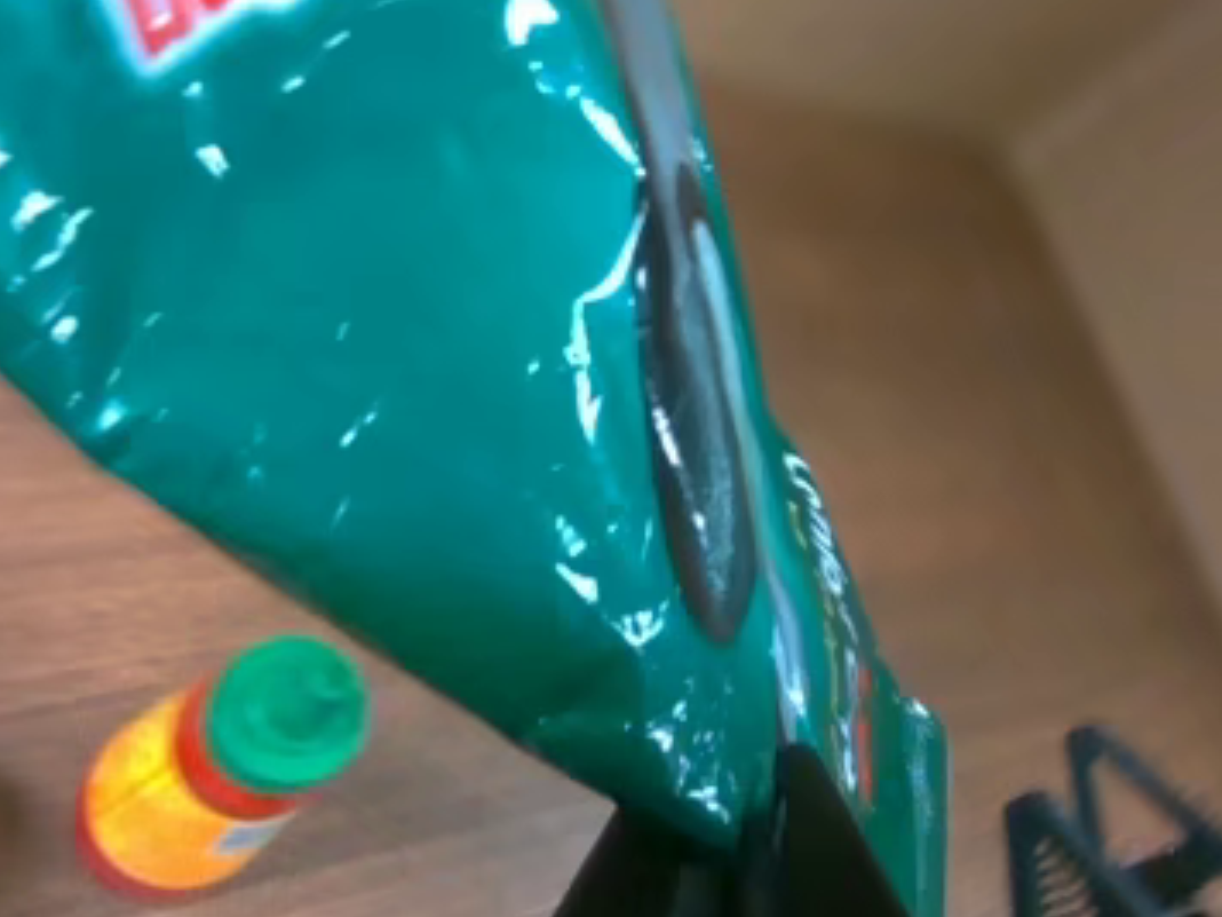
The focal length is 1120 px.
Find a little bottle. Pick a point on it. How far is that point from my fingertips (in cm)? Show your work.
Where the fingertips would meet: pixel (726, 806), depth ≈ 9.5 cm
Little bottle: pixel (211, 767), depth ≈ 28.5 cm
Ahead = object depth - fingertip depth = 28.5 - 9.5 = 19.0 cm
Right of the fingertips ≈ -13.5 cm
Down from the fingertips ≈ 5.8 cm
Total distance = sqrt(ahead^2 + right^2 + down^2) = sqrt(19.0^2 + (-13.5)^2 + 5.8^2) = 24.0 cm
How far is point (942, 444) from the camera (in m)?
0.780
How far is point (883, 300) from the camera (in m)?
0.817
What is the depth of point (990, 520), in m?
0.773
